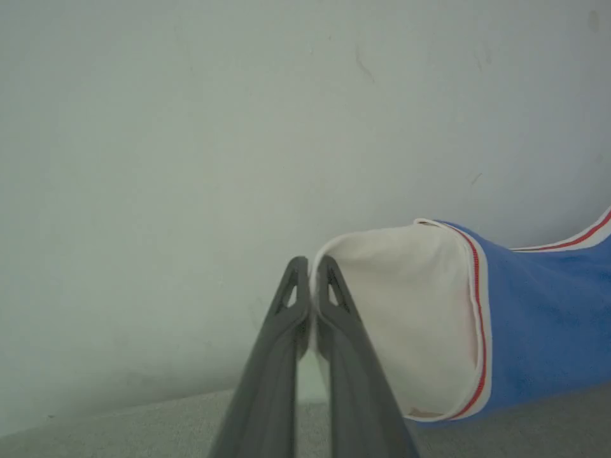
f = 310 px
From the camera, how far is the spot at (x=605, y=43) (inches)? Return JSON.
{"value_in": 9.5}

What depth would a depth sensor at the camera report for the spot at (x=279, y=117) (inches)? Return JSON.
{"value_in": 10.0}

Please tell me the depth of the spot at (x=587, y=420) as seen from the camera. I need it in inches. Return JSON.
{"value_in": 8.5}

